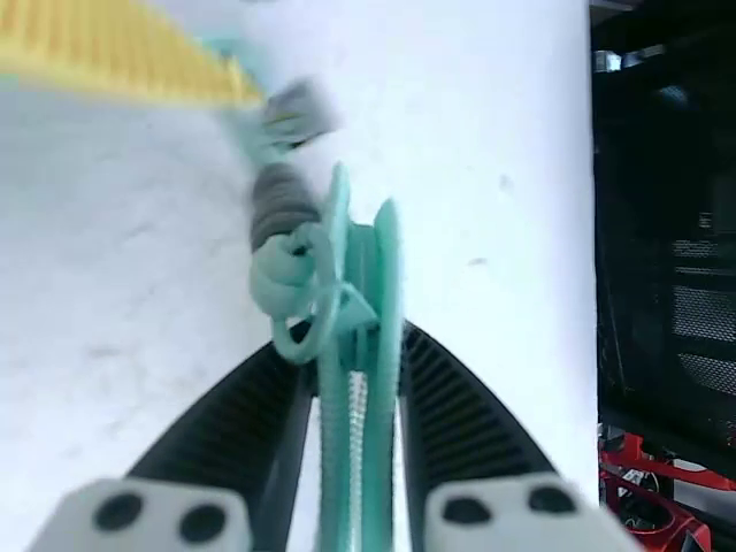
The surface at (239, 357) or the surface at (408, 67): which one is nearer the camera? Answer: the surface at (239, 357)
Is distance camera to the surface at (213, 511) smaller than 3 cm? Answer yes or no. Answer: no
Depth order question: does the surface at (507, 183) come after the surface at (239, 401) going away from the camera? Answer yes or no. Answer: yes
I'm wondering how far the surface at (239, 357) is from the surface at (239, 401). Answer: ~16.4 cm
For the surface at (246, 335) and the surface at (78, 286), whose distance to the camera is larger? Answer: the surface at (246, 335)
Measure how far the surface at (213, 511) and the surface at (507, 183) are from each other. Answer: ~33.4 cm
